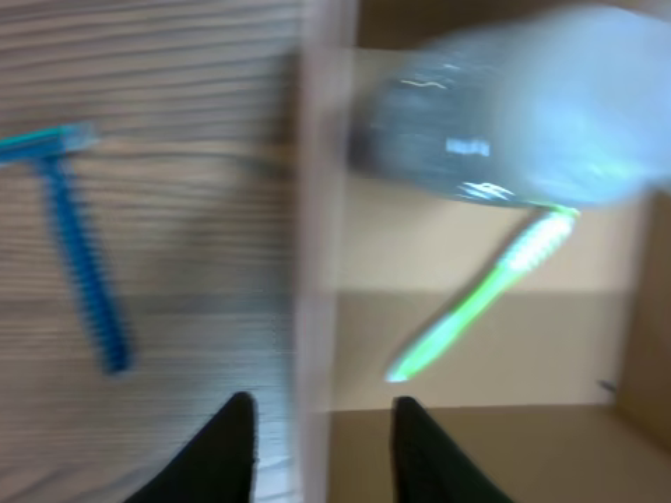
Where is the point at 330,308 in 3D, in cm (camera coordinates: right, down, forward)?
(-0.3, 2.9, 22.9)

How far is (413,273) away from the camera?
231 millimetres

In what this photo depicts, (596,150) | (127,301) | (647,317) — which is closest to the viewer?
(596,150)

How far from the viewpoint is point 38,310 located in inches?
8.36

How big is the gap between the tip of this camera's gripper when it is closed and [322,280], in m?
0.132

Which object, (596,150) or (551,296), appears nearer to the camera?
(596,150)

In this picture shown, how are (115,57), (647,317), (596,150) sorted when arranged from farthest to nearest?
(647,317), (115,57), (596,150)

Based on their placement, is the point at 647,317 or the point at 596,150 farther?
the point at 647,317

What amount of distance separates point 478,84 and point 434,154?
0.019 meters

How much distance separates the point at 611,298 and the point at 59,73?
0.295 m

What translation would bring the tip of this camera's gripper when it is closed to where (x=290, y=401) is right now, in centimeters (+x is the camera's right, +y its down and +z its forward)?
(-2.1, 4.4, 14.1)

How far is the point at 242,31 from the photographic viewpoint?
0.658 feet

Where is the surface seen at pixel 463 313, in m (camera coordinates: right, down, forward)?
(0.067, 0.033, 0.239)

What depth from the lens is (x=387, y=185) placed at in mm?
221

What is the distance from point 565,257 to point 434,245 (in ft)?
0.238

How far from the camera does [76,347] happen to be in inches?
8.58

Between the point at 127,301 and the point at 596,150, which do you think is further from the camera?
the point at 127,301

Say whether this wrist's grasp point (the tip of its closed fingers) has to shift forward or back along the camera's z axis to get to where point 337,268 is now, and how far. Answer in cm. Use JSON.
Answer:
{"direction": "forward", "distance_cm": 13.1}

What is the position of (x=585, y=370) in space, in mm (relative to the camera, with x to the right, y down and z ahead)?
(140, 67, 255)

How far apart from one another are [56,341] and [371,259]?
0.158 meters

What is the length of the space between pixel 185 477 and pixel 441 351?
198 millimetres

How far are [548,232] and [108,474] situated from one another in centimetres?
26.1

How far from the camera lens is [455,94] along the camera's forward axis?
10.6cm

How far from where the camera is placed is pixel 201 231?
215 mm

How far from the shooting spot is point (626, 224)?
0.241m

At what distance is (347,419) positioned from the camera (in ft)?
0.794

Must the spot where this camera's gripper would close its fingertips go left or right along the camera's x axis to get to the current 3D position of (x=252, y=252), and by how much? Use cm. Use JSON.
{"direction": "left", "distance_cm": 3.8}
